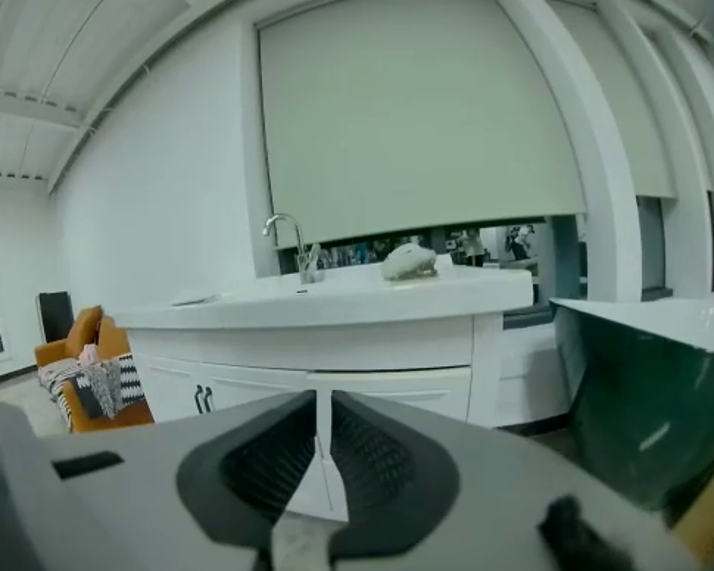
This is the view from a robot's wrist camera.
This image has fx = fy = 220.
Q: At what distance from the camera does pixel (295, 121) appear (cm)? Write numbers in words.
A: one hundred centimetres
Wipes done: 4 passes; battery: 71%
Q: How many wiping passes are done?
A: 4 passes
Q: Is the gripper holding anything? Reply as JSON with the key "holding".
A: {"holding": null}
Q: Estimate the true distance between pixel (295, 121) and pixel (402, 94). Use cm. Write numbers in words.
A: fifty-seven centimetres
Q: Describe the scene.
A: A gripper faces a white counter with a faucet and white cabinet doors below, in front of a large window with its pale shade mostly lowered. An orange-brown chair with a black-and-white patterned textile is on the left. A dark green object with a pale top edge is on the right.
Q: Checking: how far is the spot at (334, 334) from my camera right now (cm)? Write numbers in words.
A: thirty-eight centimetres
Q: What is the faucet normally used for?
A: It is used to run water for washing or filling things.
